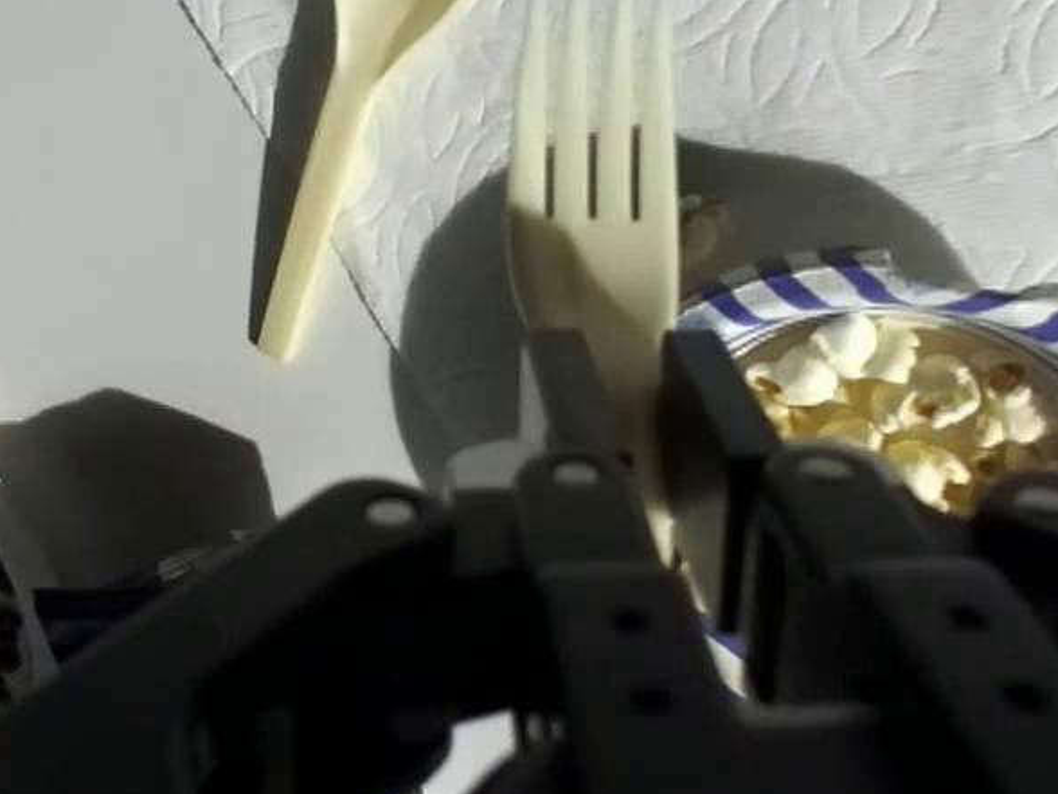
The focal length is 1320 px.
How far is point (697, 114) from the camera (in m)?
0.31
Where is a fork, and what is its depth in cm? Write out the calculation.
Position in the image: (589, 177)
Opposite edges: (511, 270), (677, 270)
Size in the image = 677 - 511 = 166 px
Actual size ≈ 2.3 cm
Depth = focal length · actual size / size in the image = 1320 · 2.3 / 166 = 18.3 cm
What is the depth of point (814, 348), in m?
0.30
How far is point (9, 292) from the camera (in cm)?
40.3
